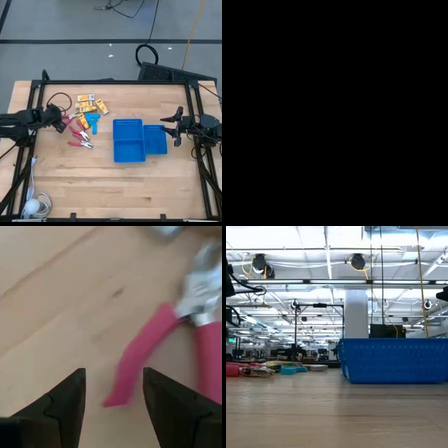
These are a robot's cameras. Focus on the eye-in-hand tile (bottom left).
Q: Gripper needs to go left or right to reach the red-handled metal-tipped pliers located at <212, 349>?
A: Right.
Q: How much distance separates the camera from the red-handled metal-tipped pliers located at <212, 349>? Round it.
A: 5 inches.
